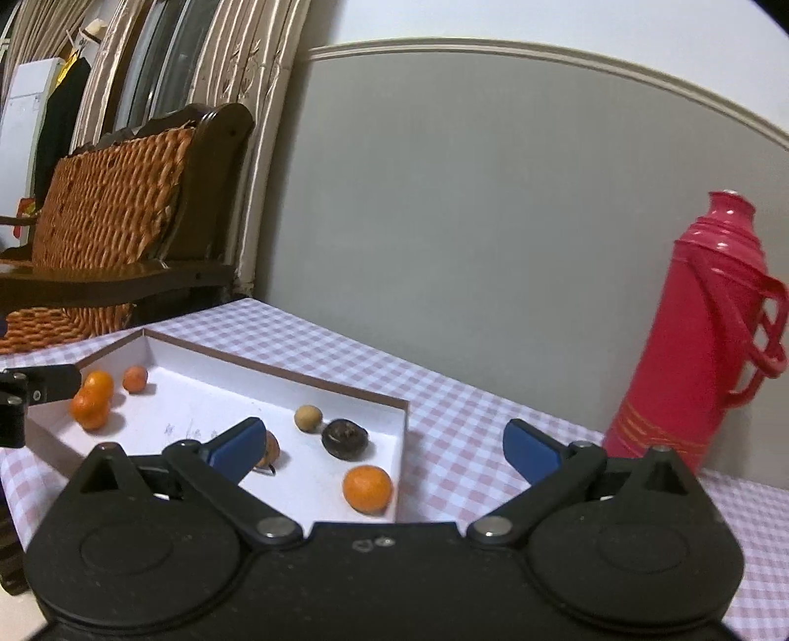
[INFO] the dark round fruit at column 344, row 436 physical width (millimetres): 44
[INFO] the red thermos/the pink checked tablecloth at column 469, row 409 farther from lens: pink checked tablecloth
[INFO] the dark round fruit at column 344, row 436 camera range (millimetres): 324
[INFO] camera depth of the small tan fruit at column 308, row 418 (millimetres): 345
